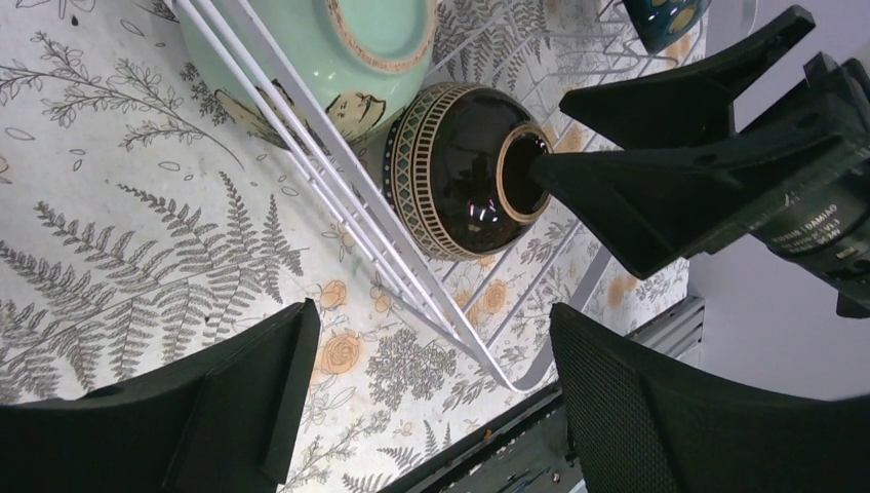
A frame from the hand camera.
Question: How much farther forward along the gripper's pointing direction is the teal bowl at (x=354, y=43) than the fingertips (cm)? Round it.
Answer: Still 8 cm.

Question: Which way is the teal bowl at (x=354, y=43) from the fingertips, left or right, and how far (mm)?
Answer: 29 mm left.

